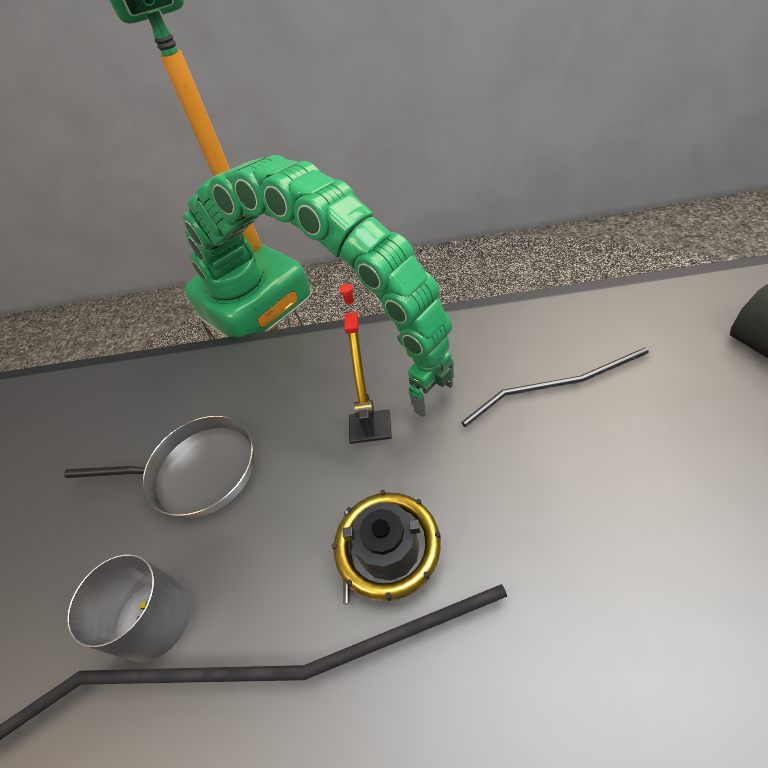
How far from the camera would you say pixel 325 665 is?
771 millimetres

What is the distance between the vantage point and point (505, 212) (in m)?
2.73

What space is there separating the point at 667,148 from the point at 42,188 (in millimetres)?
3323

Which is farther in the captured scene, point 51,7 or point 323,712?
point 51,7

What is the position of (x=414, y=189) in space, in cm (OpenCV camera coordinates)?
(16.9, -107.6, 259.3)

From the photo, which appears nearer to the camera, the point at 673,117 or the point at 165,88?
the point at 165,88

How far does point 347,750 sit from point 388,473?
0.48 metres

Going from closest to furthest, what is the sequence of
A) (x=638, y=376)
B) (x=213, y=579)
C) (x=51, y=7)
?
(x=213, y=579) < (x=638, y=376) < (x=51, y=7)

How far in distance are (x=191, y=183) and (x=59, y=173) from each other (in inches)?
25.93

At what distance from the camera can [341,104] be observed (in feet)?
7.38

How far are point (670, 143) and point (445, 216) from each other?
1215 millimetres

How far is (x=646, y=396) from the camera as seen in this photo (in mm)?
1053

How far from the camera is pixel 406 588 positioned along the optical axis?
819mm

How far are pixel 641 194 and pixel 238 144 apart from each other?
2234 millimetres

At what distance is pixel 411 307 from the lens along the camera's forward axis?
0.86m

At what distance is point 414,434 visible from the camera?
3.564 ft

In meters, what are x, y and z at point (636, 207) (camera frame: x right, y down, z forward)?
(1.478, -1.033, 2.745)

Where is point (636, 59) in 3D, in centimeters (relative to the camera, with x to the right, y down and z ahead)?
(116.6, -149.9, 216.6)

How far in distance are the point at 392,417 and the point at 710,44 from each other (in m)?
2.41

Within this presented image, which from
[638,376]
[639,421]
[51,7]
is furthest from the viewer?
[51,7]

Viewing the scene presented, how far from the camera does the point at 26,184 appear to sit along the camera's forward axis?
246.7cm

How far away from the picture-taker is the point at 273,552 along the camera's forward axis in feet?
3.15

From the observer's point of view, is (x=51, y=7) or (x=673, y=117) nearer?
(x=51, y=7)
